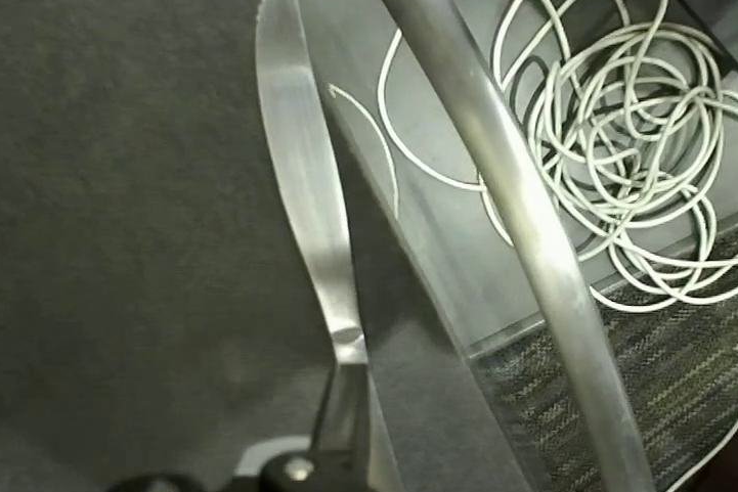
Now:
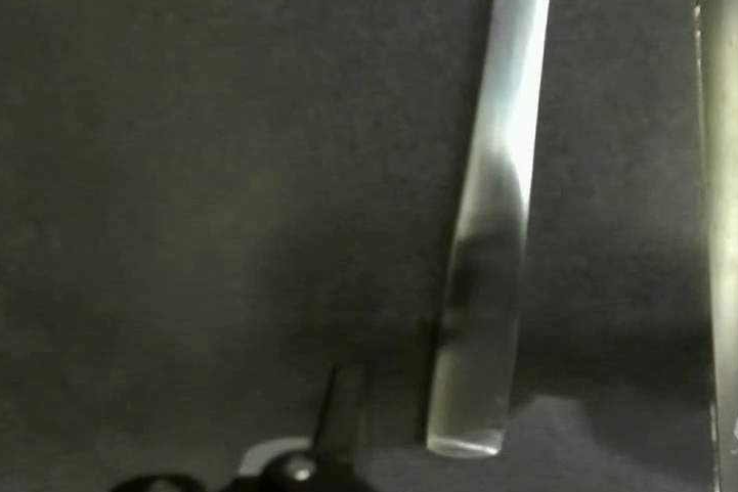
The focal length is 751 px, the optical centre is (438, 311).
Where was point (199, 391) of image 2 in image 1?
out of view
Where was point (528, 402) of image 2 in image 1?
out of view
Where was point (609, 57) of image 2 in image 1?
[427, 395]
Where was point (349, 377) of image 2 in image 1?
moved
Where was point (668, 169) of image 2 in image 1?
[486, 441]
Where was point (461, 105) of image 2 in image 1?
hidden
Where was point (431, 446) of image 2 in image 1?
out of view
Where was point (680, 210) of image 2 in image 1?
[501, 460]
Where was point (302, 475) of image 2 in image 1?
on the gripper
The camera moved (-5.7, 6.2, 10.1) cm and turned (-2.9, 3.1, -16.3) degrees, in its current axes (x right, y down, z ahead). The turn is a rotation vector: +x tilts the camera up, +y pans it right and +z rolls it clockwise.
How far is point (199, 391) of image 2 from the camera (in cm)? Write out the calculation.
In image 1: out of view, so can't triangulate
Estimated depth ~ 17.0 cm
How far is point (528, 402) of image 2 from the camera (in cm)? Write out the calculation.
In image 1: out of view, so can't triangulate
Estimated depth ~ 17.6 cm
